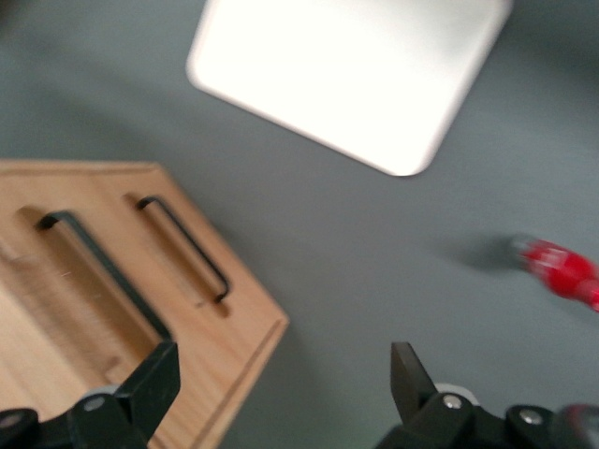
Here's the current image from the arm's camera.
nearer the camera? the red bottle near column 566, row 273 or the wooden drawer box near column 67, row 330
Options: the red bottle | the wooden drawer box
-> the wooden drawer box
